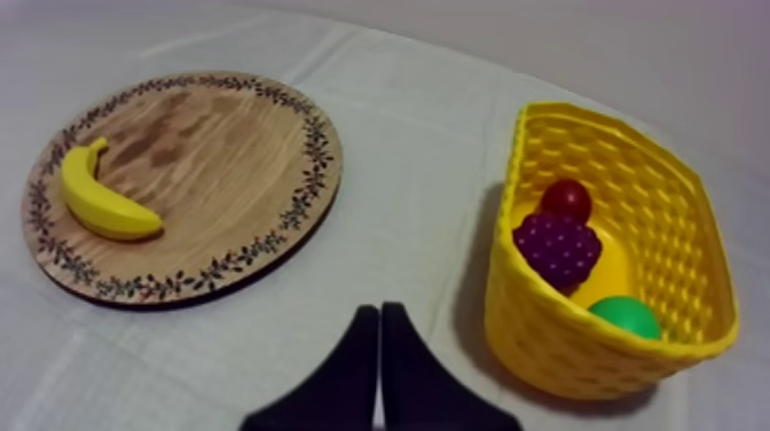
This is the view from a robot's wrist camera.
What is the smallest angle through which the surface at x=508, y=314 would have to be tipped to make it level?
78°.

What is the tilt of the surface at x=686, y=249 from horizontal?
77°.

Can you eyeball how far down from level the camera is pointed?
46°.

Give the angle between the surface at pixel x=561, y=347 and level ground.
83°.

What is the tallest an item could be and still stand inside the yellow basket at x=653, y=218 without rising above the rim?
10 centimetres.

